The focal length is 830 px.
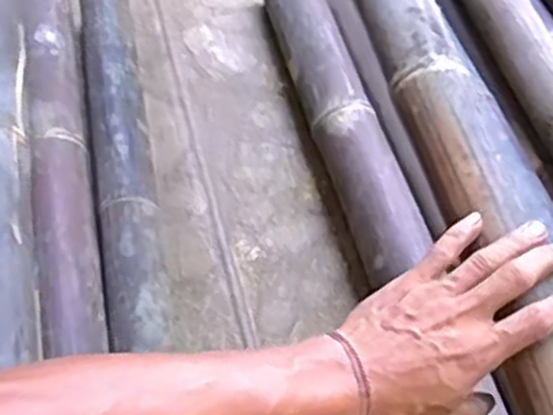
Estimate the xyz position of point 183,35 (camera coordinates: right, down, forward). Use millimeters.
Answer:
(-116, -220, 1103)

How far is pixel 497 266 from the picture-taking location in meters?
0.491

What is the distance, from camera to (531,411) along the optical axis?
0.482 meters

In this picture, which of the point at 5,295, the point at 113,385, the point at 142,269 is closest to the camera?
the point at 113,385

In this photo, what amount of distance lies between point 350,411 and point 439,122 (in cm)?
22.2

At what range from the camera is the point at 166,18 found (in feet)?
3.678

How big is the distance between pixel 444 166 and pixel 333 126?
1.232 ft

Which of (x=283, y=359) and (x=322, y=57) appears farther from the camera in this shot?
(x=322, y=57)

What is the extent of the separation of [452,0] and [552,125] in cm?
24.4

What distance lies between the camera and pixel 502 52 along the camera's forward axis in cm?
91.1

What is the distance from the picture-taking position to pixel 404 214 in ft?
2.755

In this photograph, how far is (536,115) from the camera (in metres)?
0.854

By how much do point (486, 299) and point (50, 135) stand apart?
0.571 meters

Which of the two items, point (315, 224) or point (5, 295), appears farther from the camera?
point (315, 224)

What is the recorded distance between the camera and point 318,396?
1.444 ft

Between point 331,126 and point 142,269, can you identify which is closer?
point 142,269

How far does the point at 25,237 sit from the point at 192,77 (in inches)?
13.74

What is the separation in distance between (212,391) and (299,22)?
693 mm

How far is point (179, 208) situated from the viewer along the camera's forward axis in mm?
952

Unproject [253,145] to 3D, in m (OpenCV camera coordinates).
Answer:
(-0.025, -0.072, 0.993)

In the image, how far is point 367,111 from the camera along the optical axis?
3.089 ft

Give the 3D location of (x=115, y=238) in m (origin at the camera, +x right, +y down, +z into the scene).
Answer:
(-0.155, 0.031, 0.844)

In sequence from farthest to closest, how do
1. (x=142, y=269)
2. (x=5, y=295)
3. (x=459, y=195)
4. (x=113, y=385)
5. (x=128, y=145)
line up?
(x=128, y=145) > (x=142, y=269) > (x=5, y=295) > (x=459, y=195) > (x=113, y=385)
